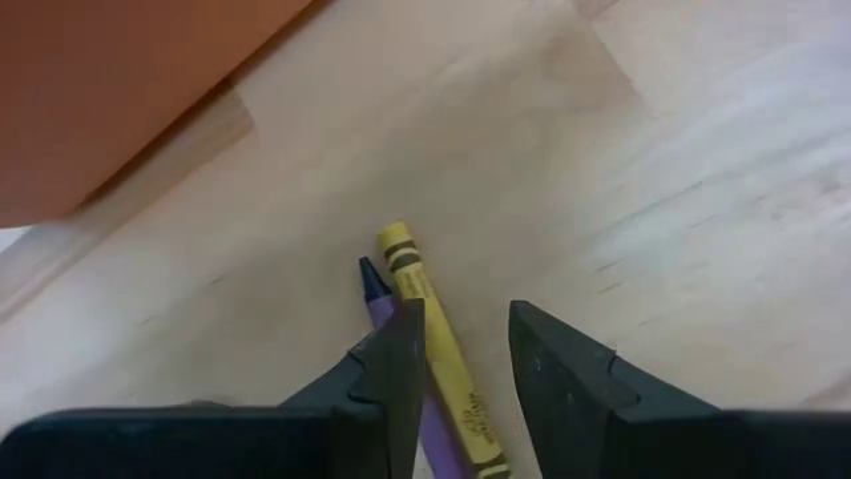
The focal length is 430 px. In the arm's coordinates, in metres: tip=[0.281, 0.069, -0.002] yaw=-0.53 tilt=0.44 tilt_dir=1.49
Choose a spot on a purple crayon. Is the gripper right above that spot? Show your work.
Purple crayon: pixel (376, 296)
Where the gripper would land: (473, 314)
Error right in the image ~ -0.025 m
Error up in the image ~ 0.005 m
Image right, in the arm's axes = (cos(yaw), sin(yaw)) = (cos(-0.53), sin(-0.53)) = (0.863, -0.506)
Image up, in the arm's axes = (-sin(yaw), cos(yaw)) = (0.506, 0.863)
Move = error right * image right + error up * image up = -0.025 * (0.863, -0.506) + 0.005 * (0.506, 0.863) = (-0.019, 0.017) m
Goal = tip + move = (0.281, 0.069) + (-0.019, 0.017) = (0.262, 0.086) m
Distance to move = sqrt((-0.019)**2 + 0.017**2) = 0.025 m
Lined up (within 0.02 m)? 0.025 >= 0.02, so no
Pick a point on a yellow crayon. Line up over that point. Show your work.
Yellow crayon: pixel (443, 351)
Where the gripper would land: (473, 314)
Error right in the image ~ -0.007 m
Error up in the image ~ -0.010 m
Image right, in the arm's axes = (cos(yaw), sin(yaw)) = (cos(-0.53), sin(-0.53)) = (0.863, -0.506)
Image up, in the arm's axes = (-sin(yaw), cos(yaw)) = (0.506, 0.863)
Move = error right * image right + error up * image up = -0.007 * (0.863, -0.506) + (-0.010) * (0.506, 0.863) = (-0.011, -0.005) m
Goal = tip + move = (0.281, 0.069) + (-0.011, -0.005) = (0.270, 0.064) m
Distance to move = sqrt((-0.011)**2 + (-0.005)**2) = 0.012 m
Lined up to begin with (within 0.02 m)? 0.012 < 0.02, so yes
